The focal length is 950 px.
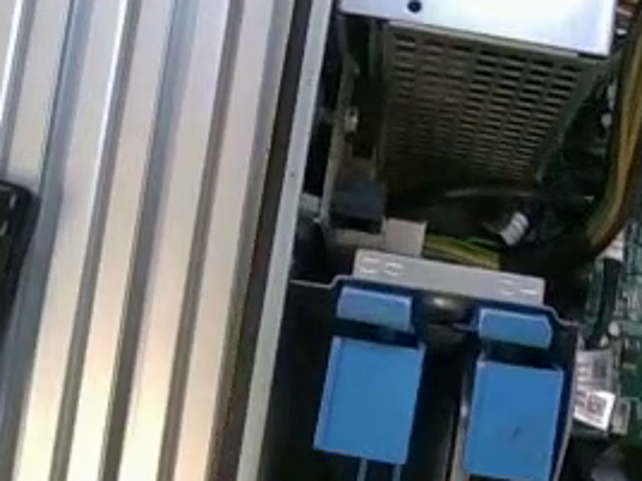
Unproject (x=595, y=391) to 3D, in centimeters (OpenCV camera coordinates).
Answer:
(8.5, 4.6, 28.2)

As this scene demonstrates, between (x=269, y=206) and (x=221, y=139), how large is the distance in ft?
0.615

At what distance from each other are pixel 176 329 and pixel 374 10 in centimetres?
19.3

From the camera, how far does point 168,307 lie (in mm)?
378

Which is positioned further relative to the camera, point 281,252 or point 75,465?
point 75,465

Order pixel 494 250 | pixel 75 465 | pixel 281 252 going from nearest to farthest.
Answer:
pixel 281 252 → pixel 494 250 → pixel 75 465

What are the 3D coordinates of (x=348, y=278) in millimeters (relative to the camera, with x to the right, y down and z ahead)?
(7, 9, 216)

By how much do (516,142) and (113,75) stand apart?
18.4 cm

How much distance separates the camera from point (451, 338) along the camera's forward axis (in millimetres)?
230

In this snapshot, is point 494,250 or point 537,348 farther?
point 494,250

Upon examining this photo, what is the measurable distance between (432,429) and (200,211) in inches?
7.18

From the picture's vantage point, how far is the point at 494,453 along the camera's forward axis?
205 millimetres

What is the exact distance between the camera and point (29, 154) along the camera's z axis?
1.284 ft

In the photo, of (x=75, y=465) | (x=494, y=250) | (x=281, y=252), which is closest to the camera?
(x=281, y=252)

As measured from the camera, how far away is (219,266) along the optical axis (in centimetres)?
37.9

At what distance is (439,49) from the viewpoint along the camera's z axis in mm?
225

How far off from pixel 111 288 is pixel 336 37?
185mm

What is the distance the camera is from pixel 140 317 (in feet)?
1.243

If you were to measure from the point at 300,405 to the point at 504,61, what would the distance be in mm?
94

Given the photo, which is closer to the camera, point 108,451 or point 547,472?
point 547,472

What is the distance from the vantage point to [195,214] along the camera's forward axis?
384mm

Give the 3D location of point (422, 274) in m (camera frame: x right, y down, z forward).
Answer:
(0.023, 0.008, 0.214)

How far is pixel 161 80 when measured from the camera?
0.395 m
